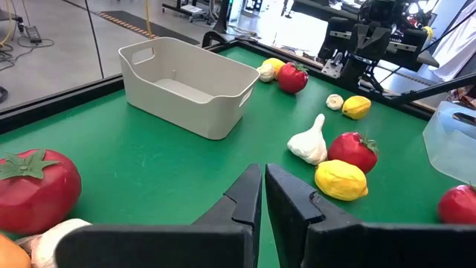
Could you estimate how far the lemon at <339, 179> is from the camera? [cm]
30.8
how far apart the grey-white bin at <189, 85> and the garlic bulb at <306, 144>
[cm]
25.7
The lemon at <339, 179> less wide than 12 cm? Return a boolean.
True
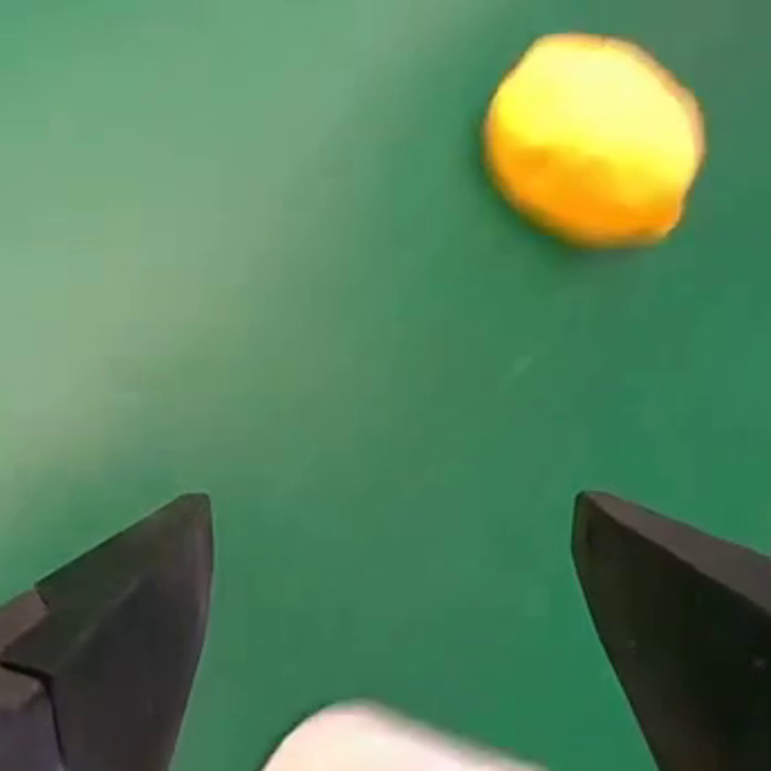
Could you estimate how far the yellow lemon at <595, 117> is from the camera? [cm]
20.6
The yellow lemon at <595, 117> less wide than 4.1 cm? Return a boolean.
False
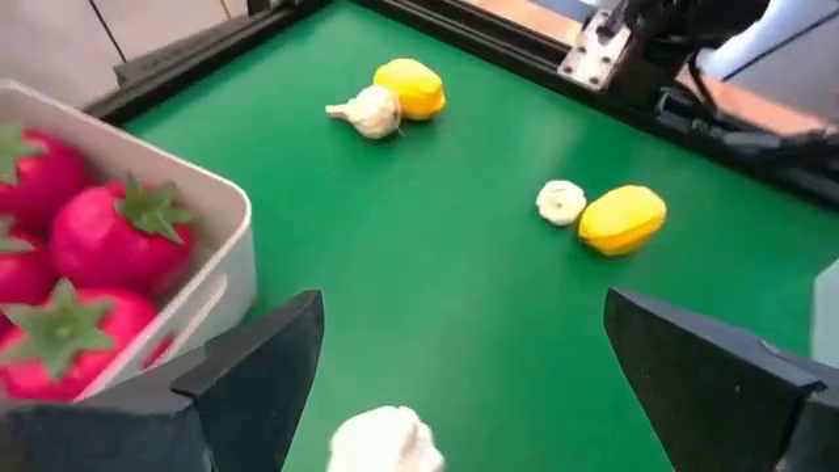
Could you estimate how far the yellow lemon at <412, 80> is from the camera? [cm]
37.6
